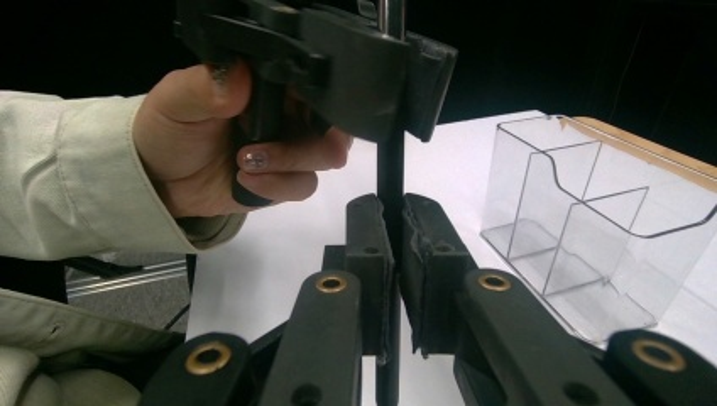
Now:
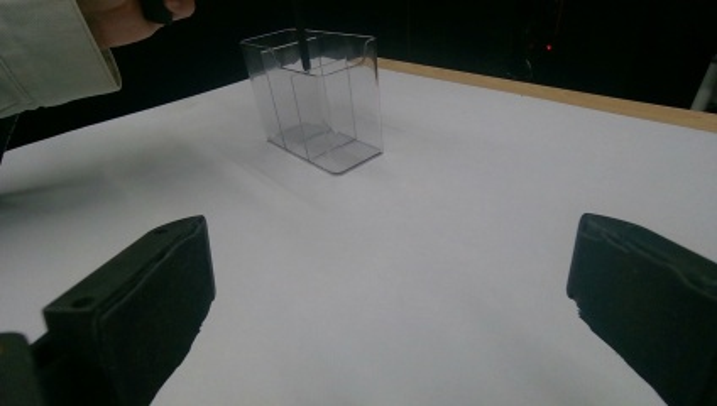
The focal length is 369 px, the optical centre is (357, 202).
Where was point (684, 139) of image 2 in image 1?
out of view
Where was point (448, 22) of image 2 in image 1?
[684, 72]
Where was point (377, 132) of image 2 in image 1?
[665, 302]
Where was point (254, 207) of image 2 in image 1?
hidden
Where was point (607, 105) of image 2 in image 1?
out of view
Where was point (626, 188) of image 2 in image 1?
out of view
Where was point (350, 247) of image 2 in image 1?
out of view
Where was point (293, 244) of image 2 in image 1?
out of view
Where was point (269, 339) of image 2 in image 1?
out of view
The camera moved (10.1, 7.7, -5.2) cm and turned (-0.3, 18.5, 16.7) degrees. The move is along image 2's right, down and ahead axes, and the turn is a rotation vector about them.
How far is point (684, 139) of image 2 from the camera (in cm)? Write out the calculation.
Same point in image 1: out of view, so can't triangulate
Depth by eye ≈ 30.9 cm
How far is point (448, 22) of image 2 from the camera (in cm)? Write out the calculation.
Same point in image 1: (684, 72)
Lens distortion: small
With the camera's turn undone = (684, 72) rotated by (0.3, -18.5, -16.7) degrees = (477, 35)
Shift in x = 477 - 448 = 29 px
Pixels from centre = 477 - 357 = 120 px
Depth = (focal length · move right - pixels from centre · move ahead) / shift = (369 · 10.1 - 120 · (-5.2)) / 29 = (3726.9 - (-624)) / 29 = 4350.9 / 29 = 150.0 cm
